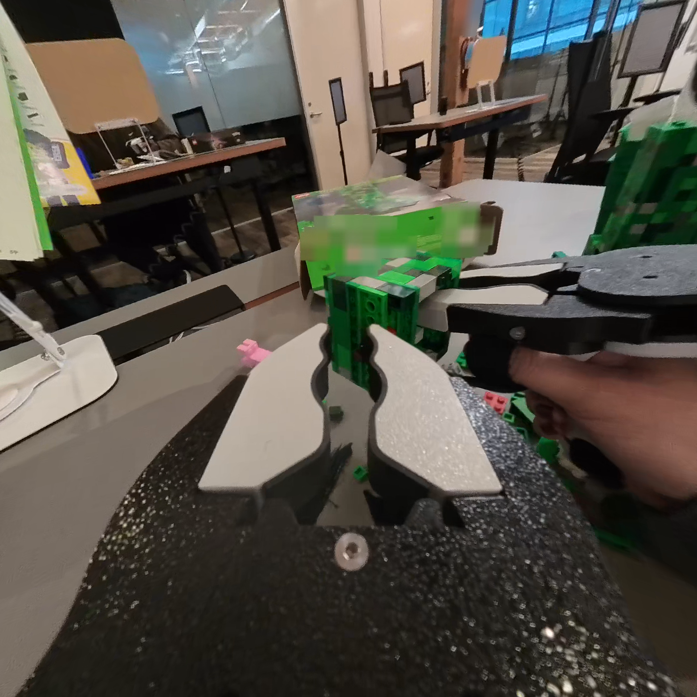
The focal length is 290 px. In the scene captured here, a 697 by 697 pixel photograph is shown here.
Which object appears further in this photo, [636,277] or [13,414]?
[13,414]

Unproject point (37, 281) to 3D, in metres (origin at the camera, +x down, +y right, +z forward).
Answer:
(-0.321, -1.500, 1.411)

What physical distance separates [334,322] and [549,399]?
118mm

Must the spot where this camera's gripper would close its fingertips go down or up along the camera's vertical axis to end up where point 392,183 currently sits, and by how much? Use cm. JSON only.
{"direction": "up", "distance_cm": 27.9}

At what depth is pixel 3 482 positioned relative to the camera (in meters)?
0.233

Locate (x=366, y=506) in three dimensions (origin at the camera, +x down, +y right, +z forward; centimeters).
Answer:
(9.7, 1.1, 17.9)

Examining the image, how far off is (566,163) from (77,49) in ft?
7.299

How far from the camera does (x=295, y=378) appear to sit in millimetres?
93

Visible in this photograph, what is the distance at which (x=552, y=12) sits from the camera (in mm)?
3766

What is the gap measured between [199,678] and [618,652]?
5.8cm

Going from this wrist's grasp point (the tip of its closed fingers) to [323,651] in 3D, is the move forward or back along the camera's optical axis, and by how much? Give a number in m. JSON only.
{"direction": "back", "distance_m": 0.104}

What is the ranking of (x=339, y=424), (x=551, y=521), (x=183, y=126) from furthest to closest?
(x=183, y=126) → (x=339, y=424) → (x=551, y=521)

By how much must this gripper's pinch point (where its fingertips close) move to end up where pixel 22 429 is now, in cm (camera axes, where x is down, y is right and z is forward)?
(8.5, -30.5, 13.0)

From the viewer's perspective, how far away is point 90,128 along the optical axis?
43.32 inches

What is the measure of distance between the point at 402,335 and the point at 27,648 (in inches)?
9.84

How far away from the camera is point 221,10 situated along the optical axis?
8.863 feet

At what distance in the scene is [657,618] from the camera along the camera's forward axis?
12.7 centimetres

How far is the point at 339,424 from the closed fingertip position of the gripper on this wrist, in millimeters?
111

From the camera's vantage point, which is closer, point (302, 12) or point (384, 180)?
point (384, 180)

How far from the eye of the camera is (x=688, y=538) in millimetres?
117

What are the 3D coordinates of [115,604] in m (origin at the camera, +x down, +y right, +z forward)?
(0.041, -0.037, 0.046)

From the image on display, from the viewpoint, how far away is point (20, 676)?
0.466ft

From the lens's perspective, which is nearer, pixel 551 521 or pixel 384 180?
pixel 551 521

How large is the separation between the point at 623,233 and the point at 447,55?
375.6 centimetres

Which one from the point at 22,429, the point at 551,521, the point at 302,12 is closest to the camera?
the point at 551,521

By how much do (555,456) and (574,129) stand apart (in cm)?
200.6

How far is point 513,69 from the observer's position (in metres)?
3.952
